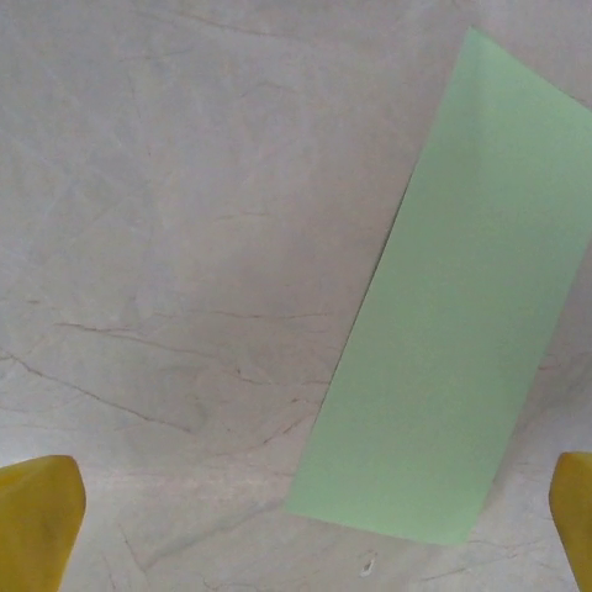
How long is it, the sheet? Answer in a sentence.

The longest measurement of the sheet is around 8.0 inches.

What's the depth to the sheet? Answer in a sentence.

The camera sees the sheet at a depth of 8.0 inches.

